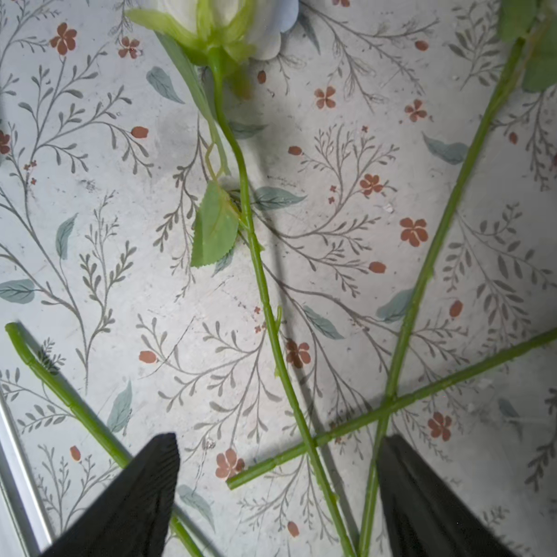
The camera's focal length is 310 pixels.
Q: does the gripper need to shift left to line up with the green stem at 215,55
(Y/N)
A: Y
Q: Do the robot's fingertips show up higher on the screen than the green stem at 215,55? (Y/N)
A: N
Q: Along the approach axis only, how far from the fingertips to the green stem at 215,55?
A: 12.5cm
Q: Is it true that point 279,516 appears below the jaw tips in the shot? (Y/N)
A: Y
